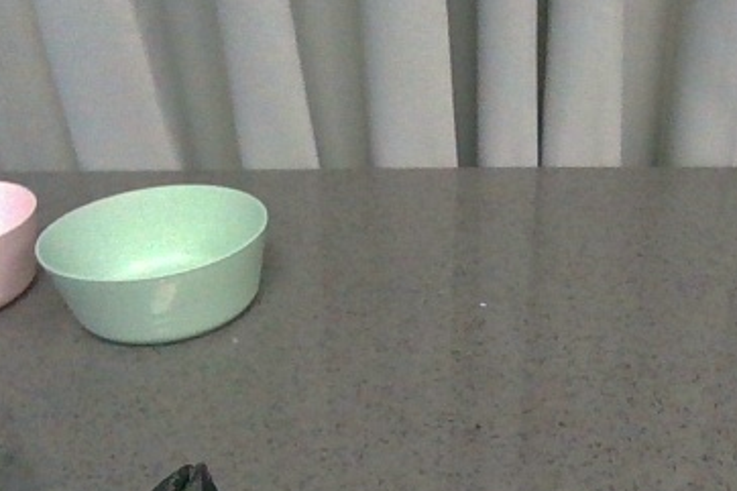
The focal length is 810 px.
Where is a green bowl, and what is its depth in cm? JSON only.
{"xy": [157, 290], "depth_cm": 38.3}
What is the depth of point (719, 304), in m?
0.446
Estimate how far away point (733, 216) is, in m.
0.548
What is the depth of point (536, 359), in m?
0.399
